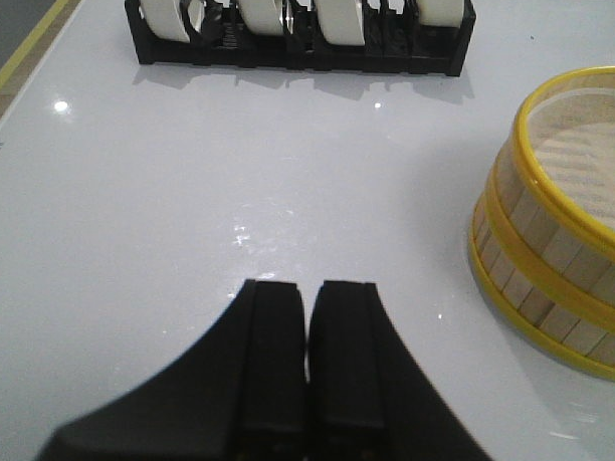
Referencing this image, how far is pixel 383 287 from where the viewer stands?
0.414 m

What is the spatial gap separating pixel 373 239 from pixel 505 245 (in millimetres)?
118

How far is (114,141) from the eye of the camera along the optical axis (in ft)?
1.713

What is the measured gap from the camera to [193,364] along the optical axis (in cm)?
8.3

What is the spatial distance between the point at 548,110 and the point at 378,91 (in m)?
0.234

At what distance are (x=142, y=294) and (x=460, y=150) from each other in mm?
347

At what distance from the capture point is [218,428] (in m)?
0.069

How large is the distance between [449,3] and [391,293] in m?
0.352

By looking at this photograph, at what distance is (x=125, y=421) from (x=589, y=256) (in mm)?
305

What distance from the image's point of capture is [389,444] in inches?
2.84

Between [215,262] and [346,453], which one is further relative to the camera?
[215,262]

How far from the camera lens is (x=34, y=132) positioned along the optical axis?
52.9 cm

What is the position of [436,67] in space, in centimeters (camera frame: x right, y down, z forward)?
(15.8, -19.9, 59.7)

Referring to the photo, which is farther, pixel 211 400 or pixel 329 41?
pixel 329 41

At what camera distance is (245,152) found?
51.5cm

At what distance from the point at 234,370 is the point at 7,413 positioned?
13.56 inches

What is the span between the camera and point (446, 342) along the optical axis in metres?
0.384

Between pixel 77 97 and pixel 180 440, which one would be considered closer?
pixel 180 440

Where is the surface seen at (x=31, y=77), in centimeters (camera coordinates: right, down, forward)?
(-33.2, -18.4, 59.0)

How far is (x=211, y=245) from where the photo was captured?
17.27 inches

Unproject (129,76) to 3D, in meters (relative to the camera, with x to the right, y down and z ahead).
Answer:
(-0.217, -0.187, 0.594)

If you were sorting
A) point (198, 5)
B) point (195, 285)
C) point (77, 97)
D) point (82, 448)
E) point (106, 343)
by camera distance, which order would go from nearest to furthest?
point (82, 448)
point (106, 343)
point (195, 285)
point (77, 97)
point (198, 5)

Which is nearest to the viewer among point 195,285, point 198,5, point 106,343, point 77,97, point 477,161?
point 106,343
